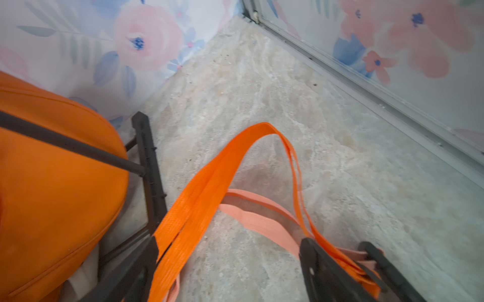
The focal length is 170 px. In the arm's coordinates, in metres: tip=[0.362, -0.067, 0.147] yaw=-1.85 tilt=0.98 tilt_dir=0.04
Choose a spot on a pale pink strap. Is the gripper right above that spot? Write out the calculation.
Pale pink strap: at (259, 222)
Going straight down, the gripper lands at: (277, 242)
Offset right in the image ~ -0.017 m
Offset up in the image ~ 0.020 m
Image right, in the arm's axes = (cos(yaw), sin(yaw)) = (cos(-1.85), sin(-1.85)) = (-0.276, -0.961)
Image up, in the arm's axes = (-sin(yaw), cos(yaw)) = (0.961, -0.276)
Move = offset right * image right + offset up * image up = -0.017 * (-0.276, -0.961) + 0.020 * (0.961, -0.276) = (0.024, 0.011) m
New position = tip + move = (0.362, -0.067) + (0.024, 0.011) = (0.386, -0.056) m
Length of the move = sqrt(0.024**2 + 0.011**2) = 0.026 m
Lined up (within 0.02 m)? 0.026 >= 0.02, so no
